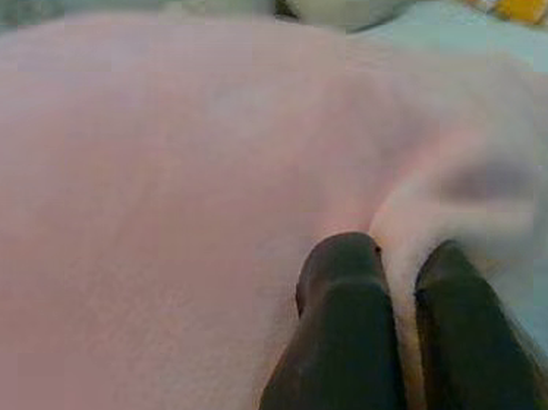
1. Give me the range from the camera to the spot at (504, 150). Report lengths in cm. A rough figure will do.
13 centimeters.
2. Is the spot at (427, 144) at less than 20 centimeters from the camera?
Yes.
3. Estimate how far the spot at (504, 150) lies from the spot at (522, 214) in the physical scene. Report lengths in cm. A rough figure will do.
2 centimeters.
4. Depth estimate for the spot at (153, 277), please. Report lengths in cm. A rough figure will do.
10 centimeters.
5. Estimate how far from the lens the spot at (522, 214) is. Report lengths in cm. A rough figure will do.
12 centimeters.
6. What depth would a depth sensor at the camera report for the spot at (101, 167) (cm)? A rough figure will do.
12 centimeters.
